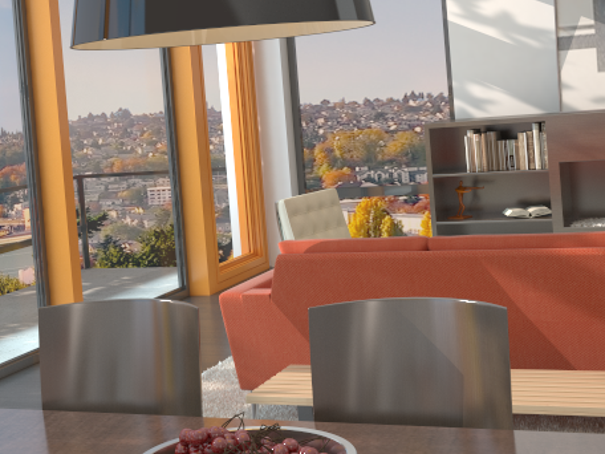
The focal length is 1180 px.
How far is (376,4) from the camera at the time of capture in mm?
9776

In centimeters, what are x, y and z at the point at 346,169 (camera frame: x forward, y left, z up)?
(1005, -37, 49)

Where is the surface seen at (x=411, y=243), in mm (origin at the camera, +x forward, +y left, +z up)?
(4909, -446, -65)

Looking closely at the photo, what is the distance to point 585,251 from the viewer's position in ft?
15.1

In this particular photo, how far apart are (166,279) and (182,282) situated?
0.26 metres

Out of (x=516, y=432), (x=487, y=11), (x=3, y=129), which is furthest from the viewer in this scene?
(x=487, y=11)

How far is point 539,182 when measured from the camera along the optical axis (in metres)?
9.31

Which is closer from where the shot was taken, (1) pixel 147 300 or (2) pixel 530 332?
(1) pixel 147 300

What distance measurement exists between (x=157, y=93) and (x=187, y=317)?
19.0 ft

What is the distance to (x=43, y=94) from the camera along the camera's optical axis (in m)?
6.99

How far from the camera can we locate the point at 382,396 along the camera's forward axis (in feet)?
9.56

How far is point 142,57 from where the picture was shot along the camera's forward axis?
8.43 m

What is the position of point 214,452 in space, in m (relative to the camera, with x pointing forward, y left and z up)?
(2.26, 0.17, -0.42)

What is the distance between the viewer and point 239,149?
9.86 m

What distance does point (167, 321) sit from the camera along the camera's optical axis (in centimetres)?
311

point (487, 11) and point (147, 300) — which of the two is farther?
point (487, 11)

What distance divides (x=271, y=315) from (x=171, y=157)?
154 inches

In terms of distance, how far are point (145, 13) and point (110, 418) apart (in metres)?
1.36

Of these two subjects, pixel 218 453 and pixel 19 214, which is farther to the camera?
pixel 19 214

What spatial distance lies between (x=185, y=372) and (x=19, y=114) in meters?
4.23

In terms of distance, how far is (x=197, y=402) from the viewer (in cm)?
300

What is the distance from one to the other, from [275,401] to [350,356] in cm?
162

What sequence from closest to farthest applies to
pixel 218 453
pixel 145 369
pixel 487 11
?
pixel 218 453
pixel 145 369
pixel 487 11
